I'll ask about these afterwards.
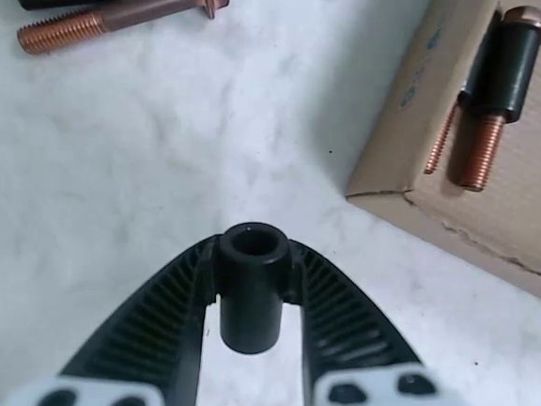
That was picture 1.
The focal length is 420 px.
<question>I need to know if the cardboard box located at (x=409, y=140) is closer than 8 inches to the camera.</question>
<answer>Yes.</answer>
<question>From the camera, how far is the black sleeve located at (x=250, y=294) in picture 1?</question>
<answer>About 4.7 inches.</answer>
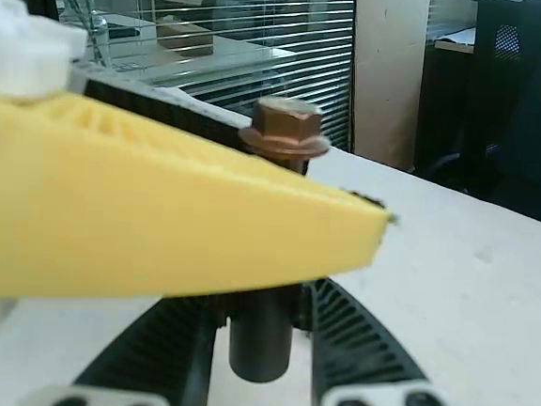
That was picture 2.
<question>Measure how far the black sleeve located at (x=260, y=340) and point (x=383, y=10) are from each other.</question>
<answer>About 67.1 inches.</answer>
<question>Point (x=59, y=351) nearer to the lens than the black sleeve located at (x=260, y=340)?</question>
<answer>No.</answer>
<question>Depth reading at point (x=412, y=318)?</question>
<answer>About 11.4 inches.</answer>
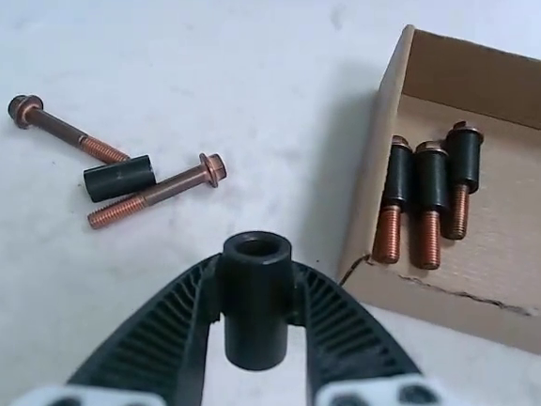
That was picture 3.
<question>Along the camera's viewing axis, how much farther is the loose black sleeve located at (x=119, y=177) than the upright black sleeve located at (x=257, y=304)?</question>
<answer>About 3.9 inches.</answer>
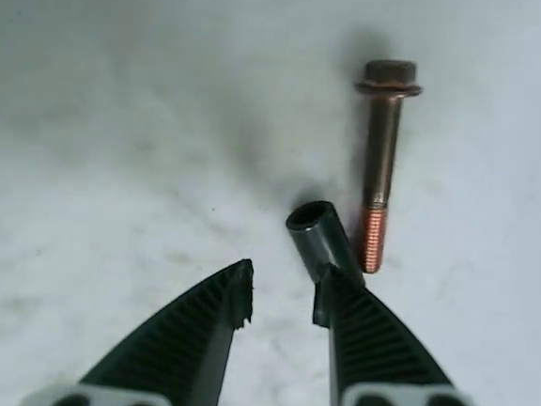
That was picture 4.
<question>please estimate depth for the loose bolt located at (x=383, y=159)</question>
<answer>About 5.7 inches.</answer>
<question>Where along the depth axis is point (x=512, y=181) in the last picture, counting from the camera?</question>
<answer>About 6.8 inches.</answer>
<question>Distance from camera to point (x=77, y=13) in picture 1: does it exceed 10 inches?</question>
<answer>No.</answer>
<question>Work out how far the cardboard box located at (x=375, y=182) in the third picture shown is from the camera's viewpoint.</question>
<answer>About 7.5 inches.</answer>
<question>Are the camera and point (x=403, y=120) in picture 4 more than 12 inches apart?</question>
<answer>No.</answer>
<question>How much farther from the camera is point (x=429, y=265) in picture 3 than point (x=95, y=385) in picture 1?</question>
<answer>5.3 inches.</answer>
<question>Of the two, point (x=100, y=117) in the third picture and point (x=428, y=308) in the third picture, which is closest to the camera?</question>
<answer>Point (x=428, y=308) in the third picture.</answer>
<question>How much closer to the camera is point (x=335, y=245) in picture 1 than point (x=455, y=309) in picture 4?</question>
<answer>1.0 inches.</answer>
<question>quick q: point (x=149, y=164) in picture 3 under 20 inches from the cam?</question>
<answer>Yes.</answer>
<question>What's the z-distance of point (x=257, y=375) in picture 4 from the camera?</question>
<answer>About 6.8 inches.</answer>
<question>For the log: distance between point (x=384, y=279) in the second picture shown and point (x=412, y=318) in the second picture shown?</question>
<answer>About 1.6 inches.</answer>
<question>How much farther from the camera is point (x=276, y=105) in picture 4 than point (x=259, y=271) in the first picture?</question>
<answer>1.0 inches.</answer>
